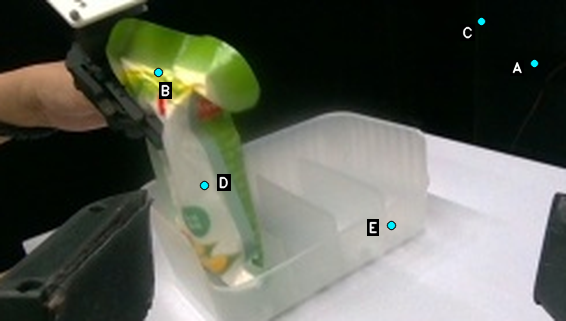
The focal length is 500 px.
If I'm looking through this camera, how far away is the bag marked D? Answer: 353mm
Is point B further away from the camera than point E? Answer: Nope
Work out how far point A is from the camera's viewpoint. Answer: 1554mm
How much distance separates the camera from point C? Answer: 1511mm
